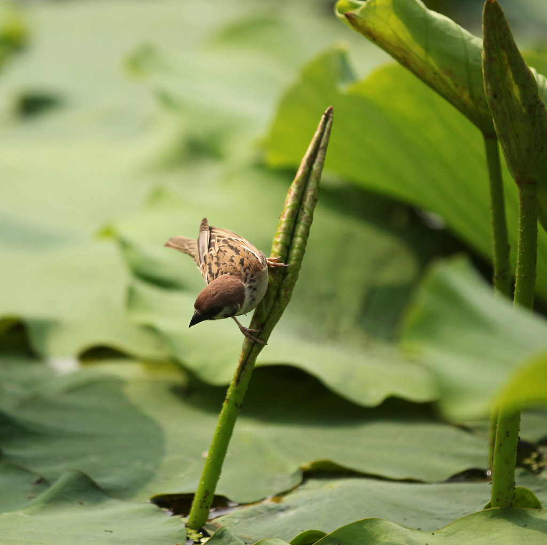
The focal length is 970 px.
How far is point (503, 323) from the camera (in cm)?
39.6
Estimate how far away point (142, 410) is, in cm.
65.2
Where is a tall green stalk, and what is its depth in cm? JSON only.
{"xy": [266, 310], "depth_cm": 48.9}
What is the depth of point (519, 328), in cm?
38.5
